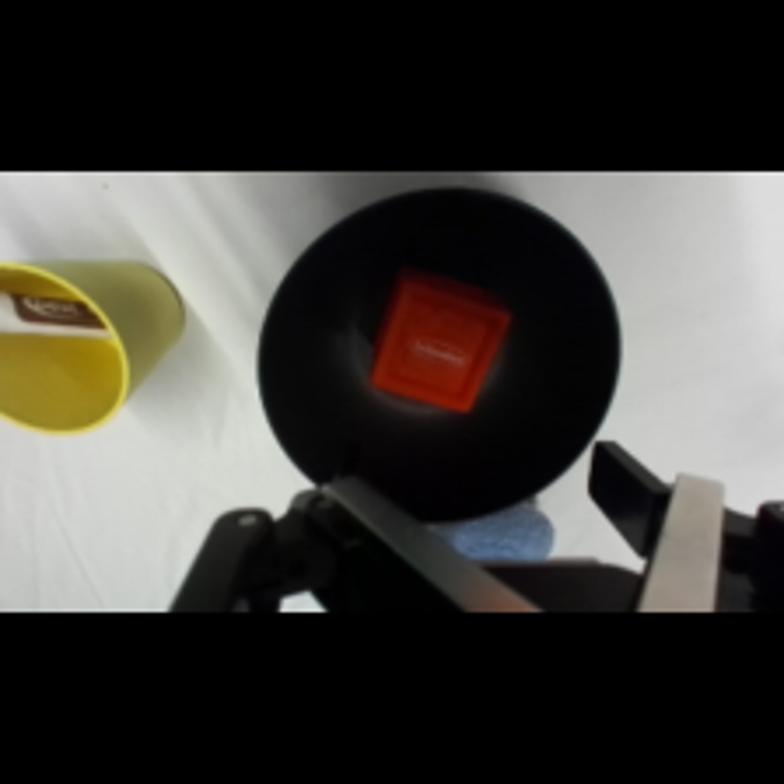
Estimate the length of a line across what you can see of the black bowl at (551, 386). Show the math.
Physical size ≈ 16.9 cm
Edges: (277, 292), (607, 409)
Apparent size = sqrt((607 - 277)^2 + (409 - 292)^2) = 350 px
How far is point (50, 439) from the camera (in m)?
0.294
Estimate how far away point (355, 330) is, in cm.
25.9
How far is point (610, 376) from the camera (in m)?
0.204
